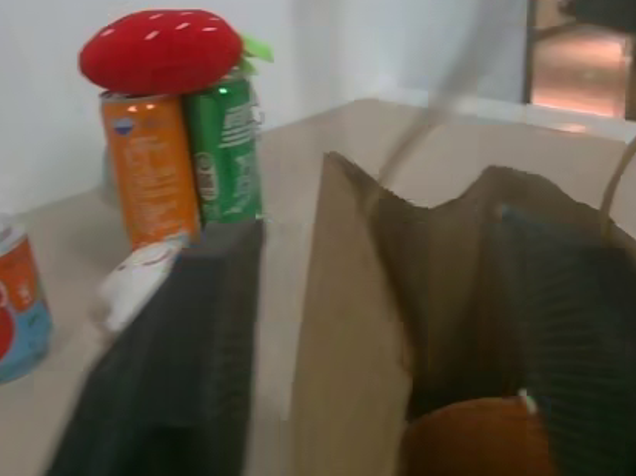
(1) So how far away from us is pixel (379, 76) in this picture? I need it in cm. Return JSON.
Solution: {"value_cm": 92.7}
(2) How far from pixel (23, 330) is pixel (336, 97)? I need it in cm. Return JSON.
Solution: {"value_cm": 60.2}
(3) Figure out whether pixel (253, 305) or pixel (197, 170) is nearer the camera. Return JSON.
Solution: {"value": "pixel (253, 305)"}
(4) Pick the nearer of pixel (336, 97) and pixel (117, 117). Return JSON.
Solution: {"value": "pixel (117, 117)"}
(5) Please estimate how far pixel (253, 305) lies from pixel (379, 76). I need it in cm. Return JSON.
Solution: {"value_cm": 88.3}
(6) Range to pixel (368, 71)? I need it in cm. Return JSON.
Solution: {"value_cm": 90.8}
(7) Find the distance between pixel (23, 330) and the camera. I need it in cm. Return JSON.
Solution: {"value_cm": 37.8}
